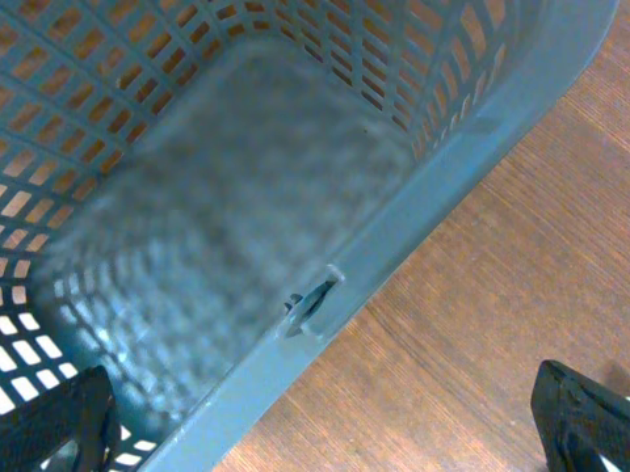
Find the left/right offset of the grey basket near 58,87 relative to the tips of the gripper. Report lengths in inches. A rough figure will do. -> 8 inches left
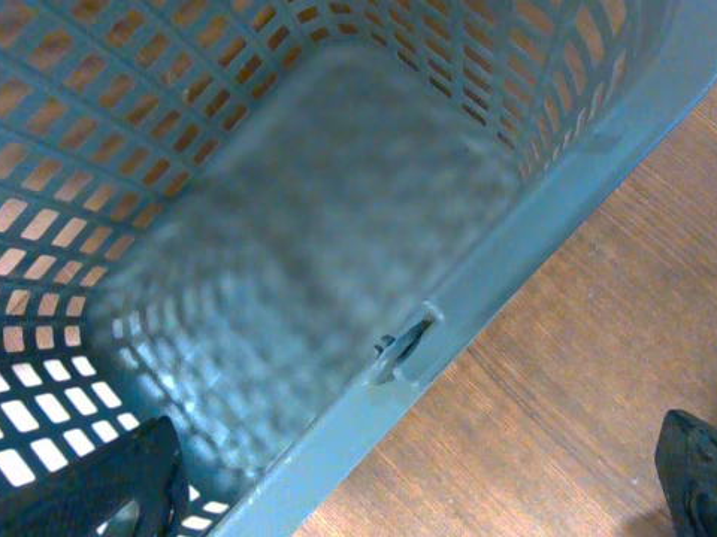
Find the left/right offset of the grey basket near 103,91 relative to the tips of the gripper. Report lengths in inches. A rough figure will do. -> 8 inches left
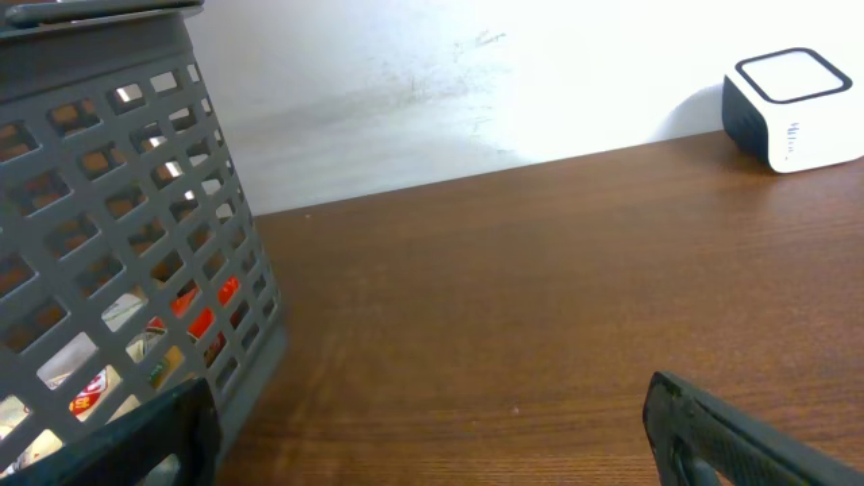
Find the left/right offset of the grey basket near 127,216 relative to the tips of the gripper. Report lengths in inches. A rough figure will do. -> 6 inches left
